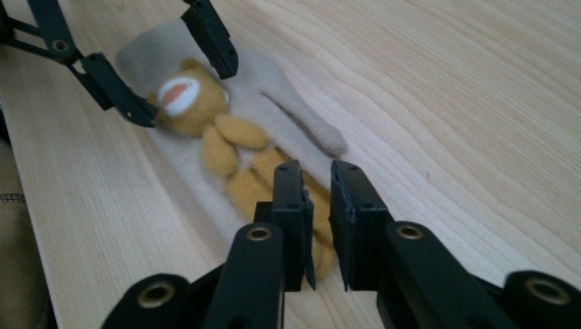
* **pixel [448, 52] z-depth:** 22.6 centimeters
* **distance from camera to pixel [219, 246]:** 17.1 centimeters
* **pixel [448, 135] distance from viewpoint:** 19.4 centimeters
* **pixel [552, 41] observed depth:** 22.2 centimeters
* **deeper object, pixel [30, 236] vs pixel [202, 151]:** pixel [30, 236]
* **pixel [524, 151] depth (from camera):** 18.4 centimeters
